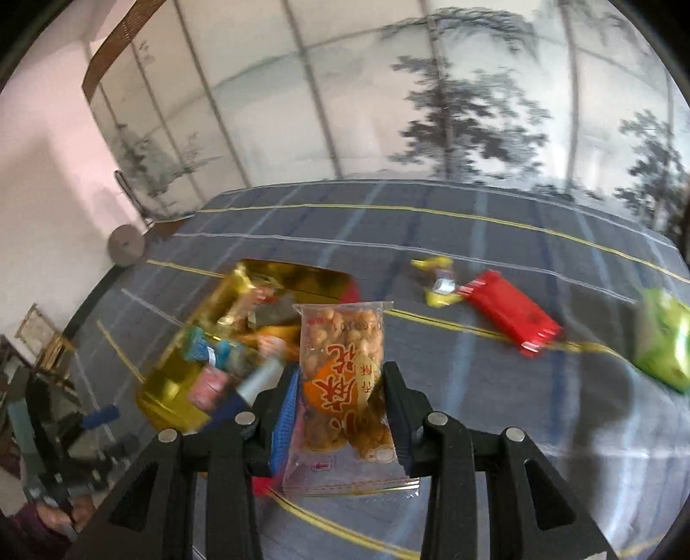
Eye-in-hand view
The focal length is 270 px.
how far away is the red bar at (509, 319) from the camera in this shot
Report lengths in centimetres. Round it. 22 centimetres
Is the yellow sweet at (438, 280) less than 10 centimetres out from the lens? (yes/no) no
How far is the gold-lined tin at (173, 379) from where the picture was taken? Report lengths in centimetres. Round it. 26 centimetres
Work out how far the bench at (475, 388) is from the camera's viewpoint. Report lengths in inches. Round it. 8 inches
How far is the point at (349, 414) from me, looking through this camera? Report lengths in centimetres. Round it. 10 centimetres
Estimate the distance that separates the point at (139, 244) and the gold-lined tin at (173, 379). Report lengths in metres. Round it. 2.95 metres
